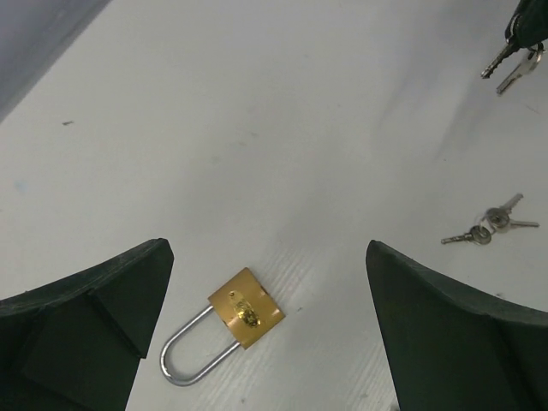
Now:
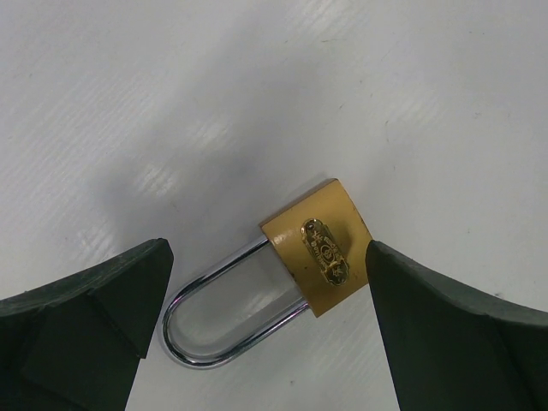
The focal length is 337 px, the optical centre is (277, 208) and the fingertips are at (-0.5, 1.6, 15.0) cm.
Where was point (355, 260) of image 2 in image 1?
[262, 312]
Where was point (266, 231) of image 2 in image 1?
[209, 300]
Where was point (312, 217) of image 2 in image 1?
[234, 288]
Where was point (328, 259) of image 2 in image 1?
[243, 311]
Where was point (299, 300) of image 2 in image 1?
[234, 341]
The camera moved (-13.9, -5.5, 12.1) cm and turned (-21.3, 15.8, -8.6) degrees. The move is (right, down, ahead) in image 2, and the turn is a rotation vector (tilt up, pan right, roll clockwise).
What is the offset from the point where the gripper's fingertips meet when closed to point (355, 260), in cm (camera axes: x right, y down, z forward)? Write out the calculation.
Match in image 1: (262, 312)
Lens distortion: small
Without the rotation = (262, 312) rotated by (21.3, -15.8, 8.6) degrees = (161, 175)
Disparity in x = 161 - 355 = -194 px
Pixels from centre = 161 - 277 = -116 px
Depth = (focal length · move right - pixels from centre · move ahead) / disparity = (337 · (-13.9) - (-116) · 12.1) / (-194) = (-4684.3 - (-1403.6)) / (-194) = -3280.7 / (-194) = 16.9 cm
Right of the camera = (x - centre x) · depth / focal length = (355 - 277) · 16.9 / 337 = 3.9 cm
Down from the camera = (y - centre y) · depth / focal length = (260 - 208) · 16.9 / 337 = 2.6 cm
Offset = (right, down, depth) - fingertips = (3.9, 2.6, 16.9) - (-0.5, 1.6, 15.0) = (4.4, 1.0, 1.9) cm
Between the fingers? no
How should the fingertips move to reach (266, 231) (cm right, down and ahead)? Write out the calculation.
Match in image 1: (209, 300)
Lens distortion: small
Without the rotation = (209, 300) rotated by (21.3, -15.8, 8.6) degrees = (102, 155)
Disparity in x = 102 - 266 = -164 px
Pixels from centre = 102 - 277 = -175 px
Depth = (focal length · move right - pixels from centre · move ahead) / disparity = (337 · (-13.9) - (-175) · 12.1) / (-164) = (-4684.3 - (-2117.5)) / (-164) = -2566.8 / (-164) = 15.7 cm
Right of the camera = (x - centre x) · depth / focal length = (266 - 277) · 15.7 / 337 = -0.5 cm
Down from the camera = (y - centre y) · depth / focal length = (231 - 208) · 15.7 / 337 = 1.1 cm
Offset = (right, down, depth) - fingertips = (-0.5, 1.1, 15.7) - (-0.5, 1.6, 15.0) = (0.0, -0.5, 0.7) cm
Between the fingers? maybe
